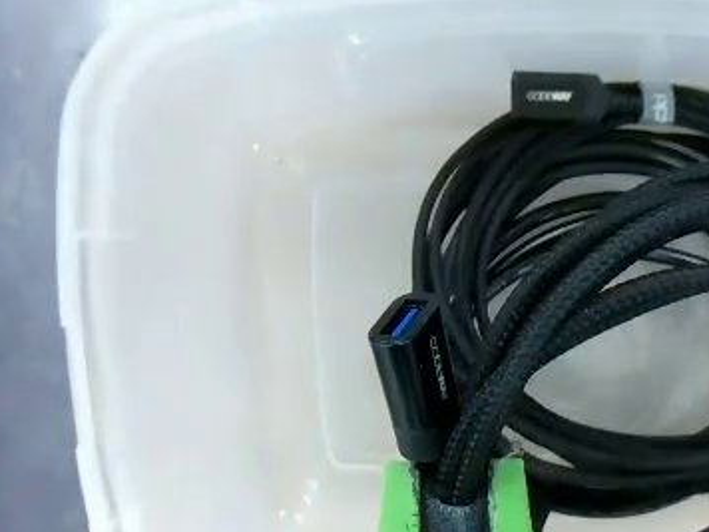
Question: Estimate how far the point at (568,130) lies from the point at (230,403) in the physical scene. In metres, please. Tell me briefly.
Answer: Close to 0.159 meters.

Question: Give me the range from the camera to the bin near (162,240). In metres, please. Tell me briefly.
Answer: It's roughly 0.231 meters from the lens.

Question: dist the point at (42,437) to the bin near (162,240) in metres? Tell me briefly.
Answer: It's about 1.239 meters.

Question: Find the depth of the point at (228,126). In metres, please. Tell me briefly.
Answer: 0.261 meters or so.

